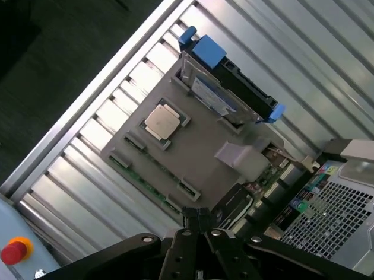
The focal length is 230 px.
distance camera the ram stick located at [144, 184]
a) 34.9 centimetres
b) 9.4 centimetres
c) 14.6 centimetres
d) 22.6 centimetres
a)

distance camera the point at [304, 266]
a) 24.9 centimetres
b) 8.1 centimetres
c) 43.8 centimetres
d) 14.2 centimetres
b)

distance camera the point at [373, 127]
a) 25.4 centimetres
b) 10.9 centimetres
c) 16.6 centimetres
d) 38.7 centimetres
d)

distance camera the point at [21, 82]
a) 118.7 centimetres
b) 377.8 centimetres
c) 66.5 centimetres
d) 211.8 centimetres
a)

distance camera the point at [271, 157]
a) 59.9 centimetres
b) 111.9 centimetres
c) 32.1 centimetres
c)

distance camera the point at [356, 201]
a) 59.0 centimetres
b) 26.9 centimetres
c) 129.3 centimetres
b)

